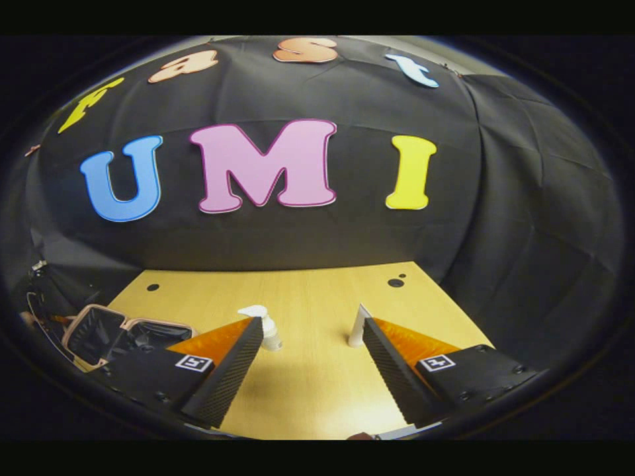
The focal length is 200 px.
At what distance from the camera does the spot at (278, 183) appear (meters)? The camera is 0.503 m from the spot at (278, 183).
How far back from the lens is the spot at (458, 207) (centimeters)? Looks like 61.2 cm.
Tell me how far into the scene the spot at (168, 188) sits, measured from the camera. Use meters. It's roughly 0.440 m from the lens.
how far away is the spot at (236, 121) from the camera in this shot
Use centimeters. About 38.5 cm from the camera.
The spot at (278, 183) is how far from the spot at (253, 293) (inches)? My estimate is 15.0 in.
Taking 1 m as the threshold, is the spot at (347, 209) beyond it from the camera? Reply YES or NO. NO
